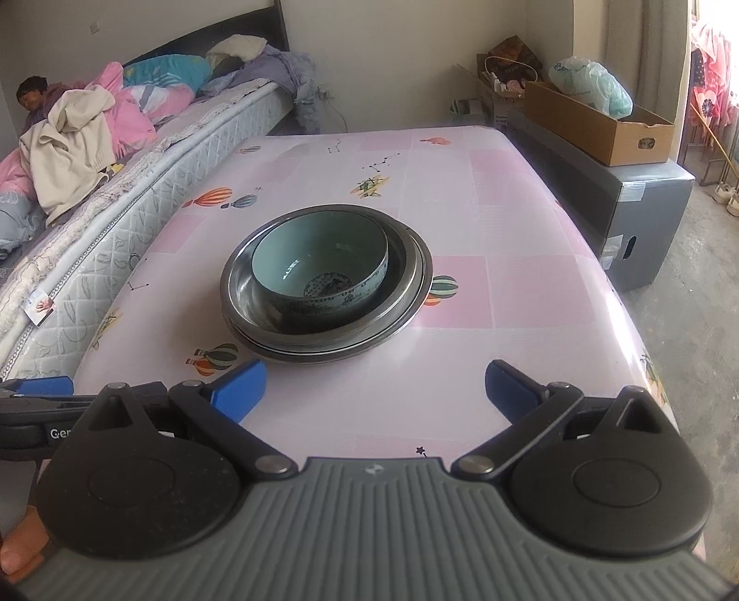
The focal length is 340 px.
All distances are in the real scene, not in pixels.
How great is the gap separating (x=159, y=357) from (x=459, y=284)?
1.039ft

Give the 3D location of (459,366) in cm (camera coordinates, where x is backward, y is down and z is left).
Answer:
(-26.5, 6.7, -6.8)

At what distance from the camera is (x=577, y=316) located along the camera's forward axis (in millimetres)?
282

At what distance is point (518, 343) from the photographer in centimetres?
27.2

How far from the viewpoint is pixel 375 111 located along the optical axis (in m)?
1.83

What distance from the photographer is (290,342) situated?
0.24m

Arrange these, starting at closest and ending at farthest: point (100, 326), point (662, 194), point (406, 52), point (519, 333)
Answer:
point (519, 333), point (100, 326), point (662, 194), point (406, 52)

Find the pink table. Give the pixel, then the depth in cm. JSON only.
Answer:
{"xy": [522, 278], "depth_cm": 32.7}

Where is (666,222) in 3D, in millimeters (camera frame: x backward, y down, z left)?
(-696, -168, -813)

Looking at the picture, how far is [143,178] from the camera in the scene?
70.5cm

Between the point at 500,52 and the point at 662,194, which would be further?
the point at 500,52

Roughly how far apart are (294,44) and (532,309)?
1.96 meters

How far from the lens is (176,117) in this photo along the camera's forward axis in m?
1.12

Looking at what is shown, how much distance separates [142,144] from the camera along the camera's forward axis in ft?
2.84

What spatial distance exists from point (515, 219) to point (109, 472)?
17.19 inches

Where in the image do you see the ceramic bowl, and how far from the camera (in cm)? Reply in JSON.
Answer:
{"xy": [319, 259], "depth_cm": 32.9}

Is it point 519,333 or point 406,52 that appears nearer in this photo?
point 519,333

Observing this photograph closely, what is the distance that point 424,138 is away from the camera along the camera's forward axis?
24.69 inches

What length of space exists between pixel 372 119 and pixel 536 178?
161.0 cm
